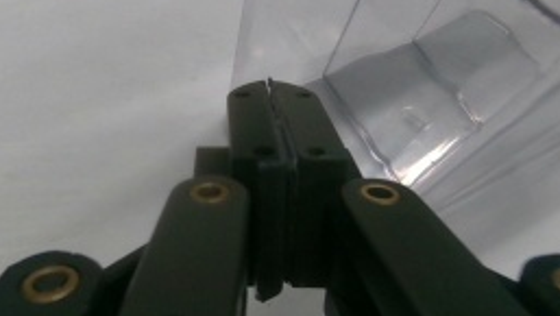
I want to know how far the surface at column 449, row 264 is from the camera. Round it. 7 centimeters.
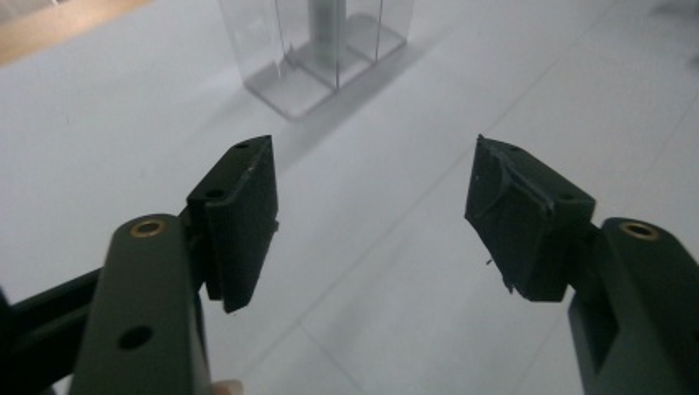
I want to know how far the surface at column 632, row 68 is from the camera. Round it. 28 centimeters.
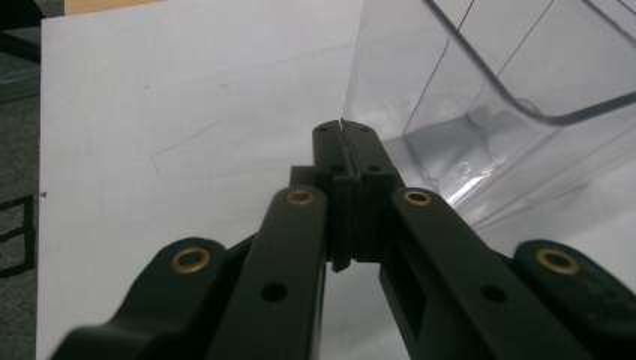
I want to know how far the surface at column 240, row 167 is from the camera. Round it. 16 centimeters.
